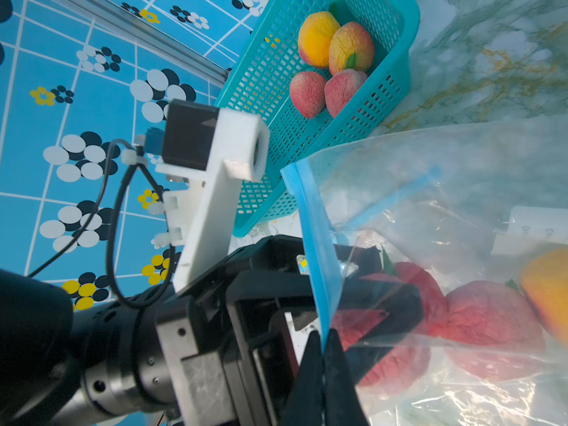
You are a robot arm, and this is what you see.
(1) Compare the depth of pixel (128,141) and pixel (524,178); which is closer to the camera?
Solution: It looks like pixel (524,178) is nearer.
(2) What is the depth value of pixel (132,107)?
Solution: Its depth is about 597 mm.
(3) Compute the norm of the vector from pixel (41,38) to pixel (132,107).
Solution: 157 mm or so.
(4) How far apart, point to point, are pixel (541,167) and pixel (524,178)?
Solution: Straight line: 16 mm.
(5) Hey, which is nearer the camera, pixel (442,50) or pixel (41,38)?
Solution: That would be pixel (442,50).
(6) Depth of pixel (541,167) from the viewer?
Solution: It's 195 mm away.
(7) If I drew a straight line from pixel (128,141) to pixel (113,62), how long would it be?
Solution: Roughly 154 mm.
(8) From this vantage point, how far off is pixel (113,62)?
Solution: Looks like 564 mm.
